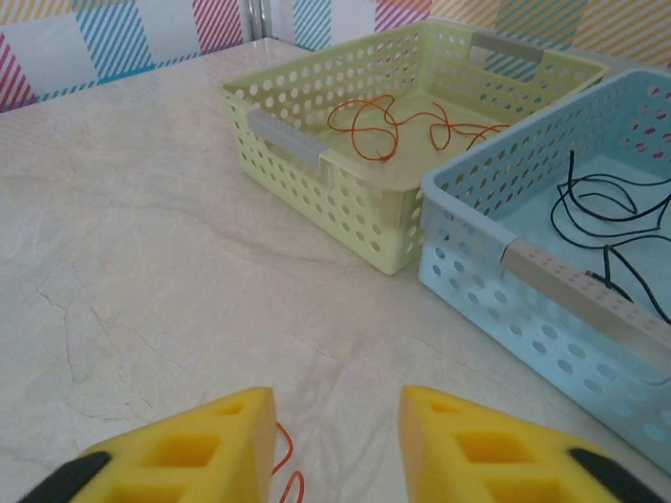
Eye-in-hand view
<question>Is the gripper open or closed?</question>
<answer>The gripper is open, with a gap between its two yellow fingers.</answer>
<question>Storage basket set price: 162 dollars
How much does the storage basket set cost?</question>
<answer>The storage basket set costs 162 dollars.</answer>
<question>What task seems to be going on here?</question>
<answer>Cords or wires seem to be getting sorted by color into separate containers.</answer>
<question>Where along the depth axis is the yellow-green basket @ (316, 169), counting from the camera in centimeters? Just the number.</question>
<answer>27</answer>
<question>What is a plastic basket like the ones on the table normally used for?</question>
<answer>It is normally used for storing and organizing small items.</answer>
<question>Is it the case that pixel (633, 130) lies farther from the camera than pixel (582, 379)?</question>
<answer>yes</answer>
